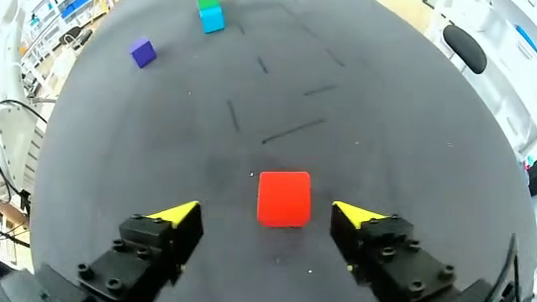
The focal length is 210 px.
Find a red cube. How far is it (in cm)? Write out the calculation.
Pixel: (283, 204)
Edges: (258, 199), (310, 199)
Span in pixels = 310 - 258 = 52 px
Physical span: about 3.0 cm
Distance from the camera = focal length * physical span / span in pixels = 210 * 3.0 / 52 = 12.1 cm
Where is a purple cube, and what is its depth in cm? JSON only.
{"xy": [143, 53], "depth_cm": 22.8}
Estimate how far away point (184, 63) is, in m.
0.232
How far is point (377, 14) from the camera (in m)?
0.293
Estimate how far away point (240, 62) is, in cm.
22.4
